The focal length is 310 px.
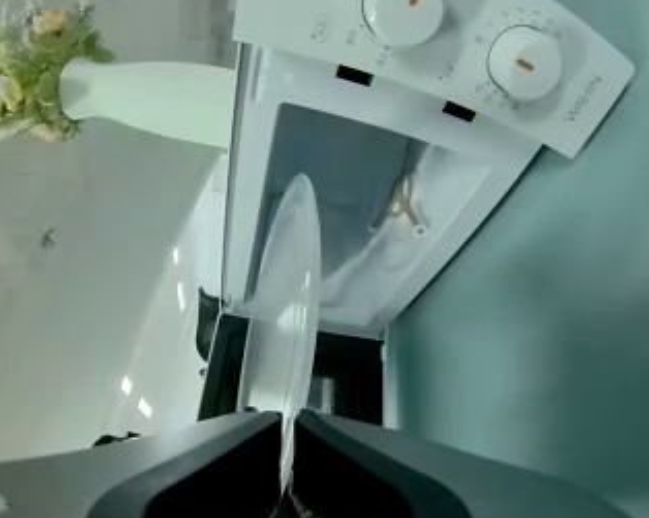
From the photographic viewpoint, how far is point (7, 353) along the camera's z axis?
6.726 ft

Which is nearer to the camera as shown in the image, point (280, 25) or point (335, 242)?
point (280, 25)

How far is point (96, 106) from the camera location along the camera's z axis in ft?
0.977

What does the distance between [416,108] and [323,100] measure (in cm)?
6.7

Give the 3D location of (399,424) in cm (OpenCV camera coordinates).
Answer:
(9.6, 20.4, 35.9)

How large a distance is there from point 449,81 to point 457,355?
0.796 feet

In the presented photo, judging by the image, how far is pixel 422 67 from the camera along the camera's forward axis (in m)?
0.162

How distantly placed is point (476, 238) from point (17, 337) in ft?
12.129

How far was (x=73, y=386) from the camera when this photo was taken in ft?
7.662

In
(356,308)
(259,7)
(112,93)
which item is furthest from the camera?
(356,308)

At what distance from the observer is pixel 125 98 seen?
0.296 metres

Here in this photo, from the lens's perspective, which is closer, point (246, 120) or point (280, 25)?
point (280, 25)

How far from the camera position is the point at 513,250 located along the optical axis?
250 millimetres

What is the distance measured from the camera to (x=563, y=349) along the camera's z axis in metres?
0.182

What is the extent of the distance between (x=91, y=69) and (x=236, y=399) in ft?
1.432

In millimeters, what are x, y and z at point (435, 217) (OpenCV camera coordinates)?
(111, -41, 307)

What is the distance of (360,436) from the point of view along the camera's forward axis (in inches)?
3.41
